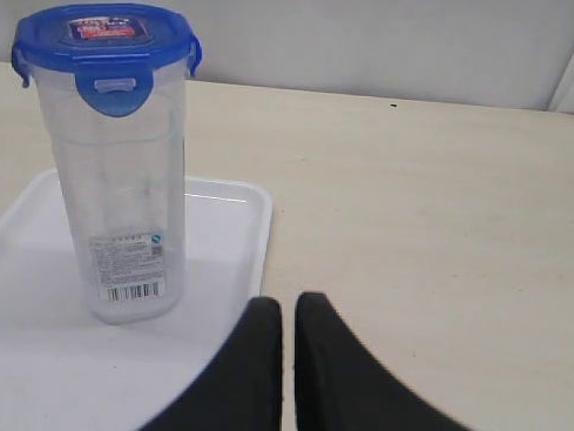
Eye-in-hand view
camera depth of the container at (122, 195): 302 mm
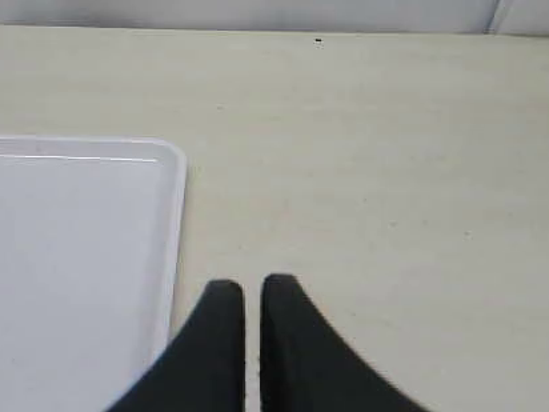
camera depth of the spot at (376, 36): 681 mm
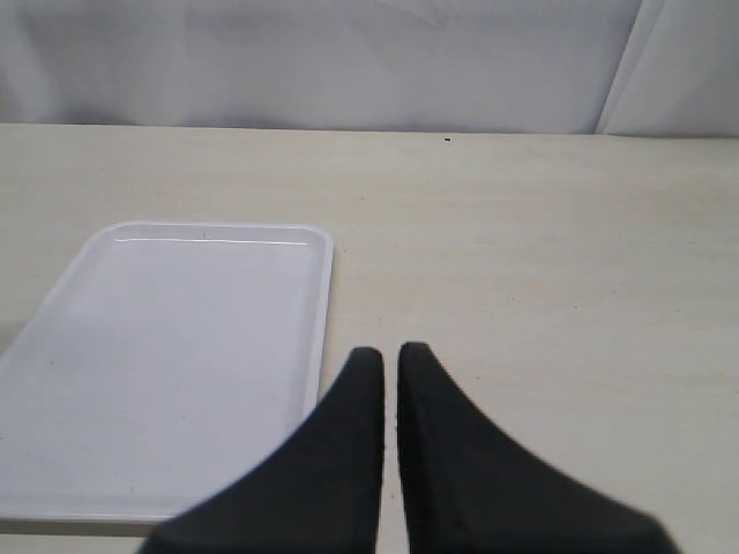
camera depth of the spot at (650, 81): 634 mm
